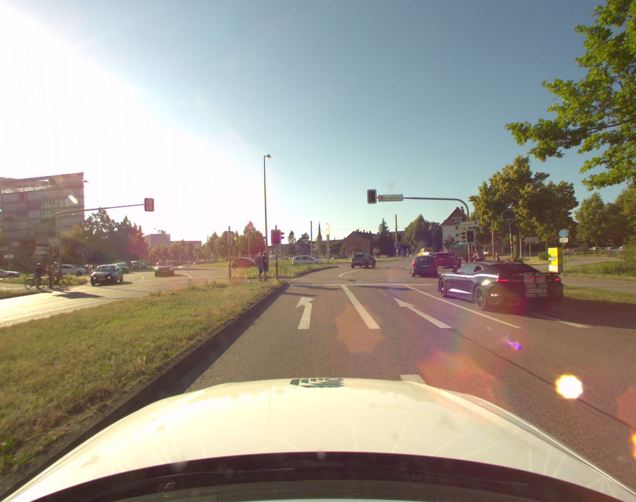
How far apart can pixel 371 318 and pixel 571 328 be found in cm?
405

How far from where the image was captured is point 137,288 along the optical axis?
18476 millimetres

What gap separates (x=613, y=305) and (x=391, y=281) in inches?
422

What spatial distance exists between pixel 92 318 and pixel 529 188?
107ft

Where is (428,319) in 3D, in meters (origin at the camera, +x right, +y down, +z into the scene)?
(2.56, 1.58, 7.55)

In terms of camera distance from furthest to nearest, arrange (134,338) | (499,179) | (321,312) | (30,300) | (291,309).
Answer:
(499,179), (30,300), (291,309), (321,312), (134,338)

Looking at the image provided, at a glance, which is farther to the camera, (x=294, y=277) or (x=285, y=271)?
(x=285, y=271)

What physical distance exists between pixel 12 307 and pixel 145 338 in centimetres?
1156

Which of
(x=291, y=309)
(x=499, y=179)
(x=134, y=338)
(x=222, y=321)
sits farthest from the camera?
(x=499, y=179)

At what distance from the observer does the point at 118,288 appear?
19568 millimetres

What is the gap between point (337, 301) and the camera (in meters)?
10.9

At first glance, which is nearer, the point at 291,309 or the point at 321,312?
the point at 321,312

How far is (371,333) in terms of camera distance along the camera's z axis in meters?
6.39

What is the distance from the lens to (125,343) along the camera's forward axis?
4.99m

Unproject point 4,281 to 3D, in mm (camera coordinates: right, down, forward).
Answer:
(-31329, 2983, 31948)

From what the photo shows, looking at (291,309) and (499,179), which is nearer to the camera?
(291,309)

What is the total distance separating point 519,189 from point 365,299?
86.9ft

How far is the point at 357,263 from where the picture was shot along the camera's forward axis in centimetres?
3418

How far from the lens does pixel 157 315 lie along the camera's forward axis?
24.4 ft

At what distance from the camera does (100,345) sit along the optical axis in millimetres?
4815

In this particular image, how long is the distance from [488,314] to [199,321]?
698 cm

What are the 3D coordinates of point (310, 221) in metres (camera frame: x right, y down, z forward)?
(-1.54, -6.20, 70.14)

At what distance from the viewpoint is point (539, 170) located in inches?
1226
